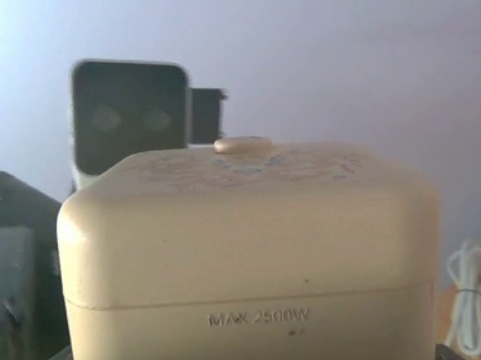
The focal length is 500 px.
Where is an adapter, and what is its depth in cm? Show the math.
Position in the image: (249, 272)
Edge pixels: (68, 319), (435, 319)
Span in the image = 435 − 68 = 367 px
Actual span ≈ 5.6 cm
Distance from the camera = focal length × actual span / span in the image = 500 × 5.6 / 367 = 7.6 cm
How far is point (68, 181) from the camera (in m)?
0.640
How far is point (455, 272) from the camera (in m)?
0.673
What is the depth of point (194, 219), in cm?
6.9
